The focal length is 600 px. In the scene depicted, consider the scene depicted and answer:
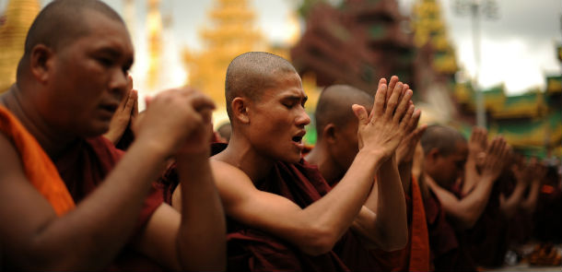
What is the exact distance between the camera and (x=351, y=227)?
2801 millimetres

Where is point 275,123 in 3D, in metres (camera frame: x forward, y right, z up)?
(2.31, -0.02, 0.05)

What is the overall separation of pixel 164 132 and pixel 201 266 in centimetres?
46

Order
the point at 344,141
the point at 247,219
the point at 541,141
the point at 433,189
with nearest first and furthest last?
the point at 247,219
the point at 344,141
the point at 433,189
the point at 541,141

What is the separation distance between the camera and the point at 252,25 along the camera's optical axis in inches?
1144

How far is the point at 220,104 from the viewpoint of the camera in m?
22.1

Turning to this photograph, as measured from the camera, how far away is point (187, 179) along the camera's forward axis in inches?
64.1

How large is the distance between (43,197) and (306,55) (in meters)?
21.8

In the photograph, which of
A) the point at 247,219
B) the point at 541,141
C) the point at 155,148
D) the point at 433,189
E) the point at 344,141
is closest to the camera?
the point at 155,148

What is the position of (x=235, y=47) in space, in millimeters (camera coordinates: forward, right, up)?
(27766, -2118, 4107)

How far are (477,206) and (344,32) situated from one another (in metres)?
19.9

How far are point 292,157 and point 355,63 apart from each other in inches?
830

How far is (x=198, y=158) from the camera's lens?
1.60 m

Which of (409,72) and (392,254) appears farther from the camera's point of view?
(409,72)

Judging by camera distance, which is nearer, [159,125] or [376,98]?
[159,125]

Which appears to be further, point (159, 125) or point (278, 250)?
point (278, 250)

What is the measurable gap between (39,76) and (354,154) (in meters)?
2.07

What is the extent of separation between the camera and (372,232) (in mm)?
2740

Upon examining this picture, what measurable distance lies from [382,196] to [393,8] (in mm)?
26871

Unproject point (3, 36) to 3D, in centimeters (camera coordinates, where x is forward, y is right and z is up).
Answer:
(1406, -653, 234)

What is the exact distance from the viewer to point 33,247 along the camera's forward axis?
1.39 metres

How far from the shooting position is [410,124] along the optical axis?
7.74 feet

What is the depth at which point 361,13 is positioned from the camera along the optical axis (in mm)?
28391
